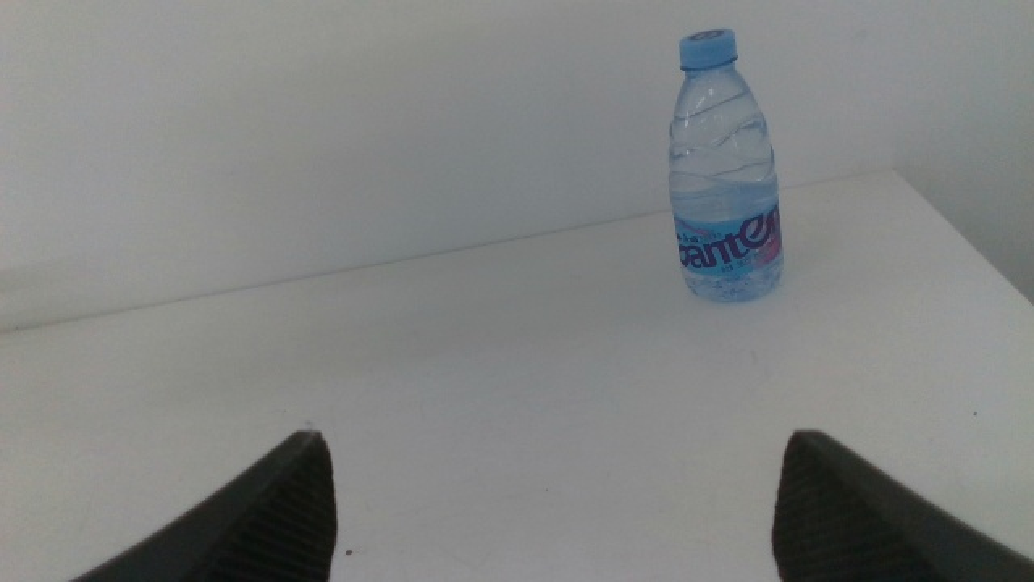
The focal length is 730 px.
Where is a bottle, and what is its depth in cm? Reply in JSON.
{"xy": [722, 183], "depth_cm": 43.4}
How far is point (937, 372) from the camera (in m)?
0.365
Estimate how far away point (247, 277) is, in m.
0.682
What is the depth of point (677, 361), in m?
0.425
